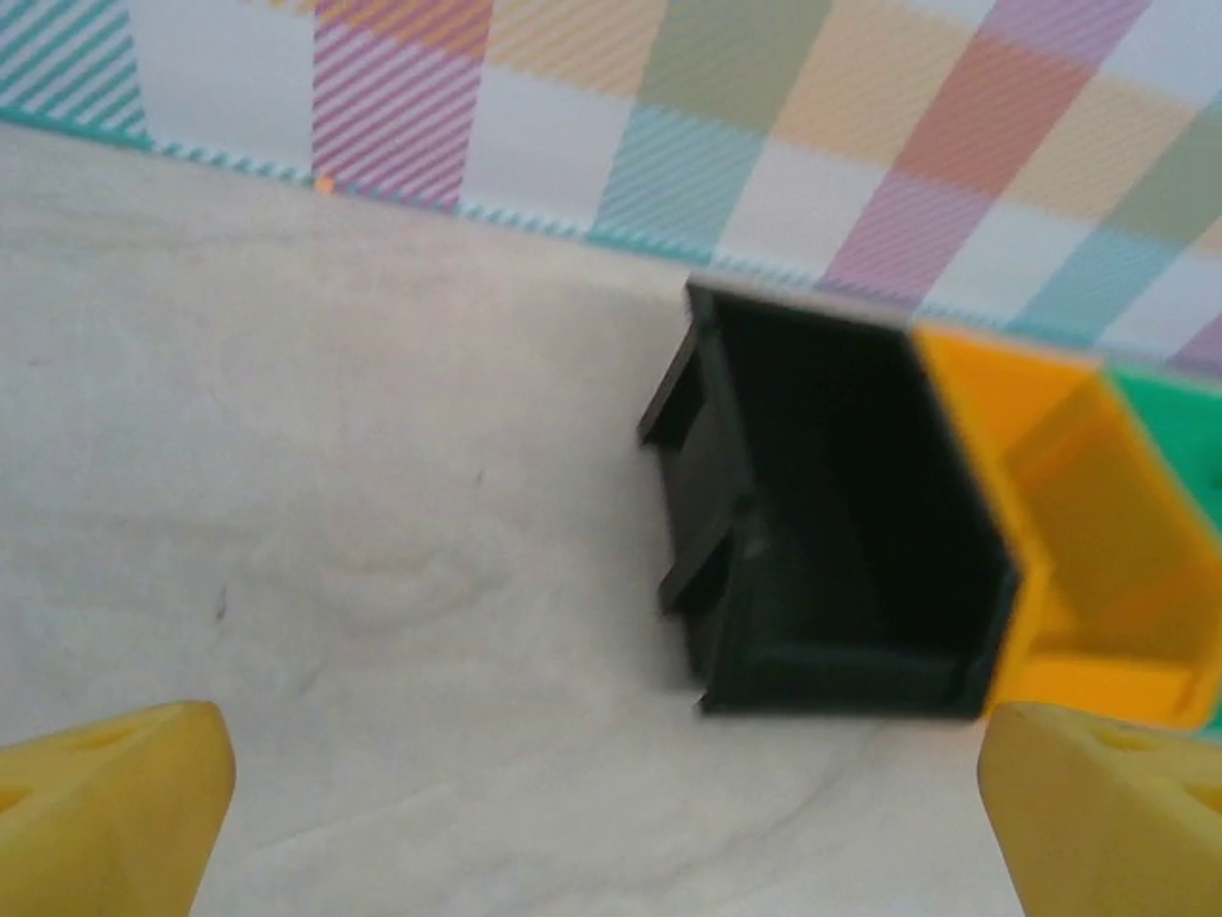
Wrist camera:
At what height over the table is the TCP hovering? 17.8 centimetres.
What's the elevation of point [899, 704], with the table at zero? 3.3 centimetres.
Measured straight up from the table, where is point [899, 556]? 3.0 centimetres.
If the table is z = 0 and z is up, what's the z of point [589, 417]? 0.0 centimetres.
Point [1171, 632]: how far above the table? 4.6 centimetres.
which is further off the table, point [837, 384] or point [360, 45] Point [360, 45].
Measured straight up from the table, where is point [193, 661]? 0.0 centimetres.
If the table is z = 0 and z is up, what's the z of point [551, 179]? 2.1 centimetres.
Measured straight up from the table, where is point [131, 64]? 3.3 centimetres.
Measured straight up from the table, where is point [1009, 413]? 4.6 centimetres.
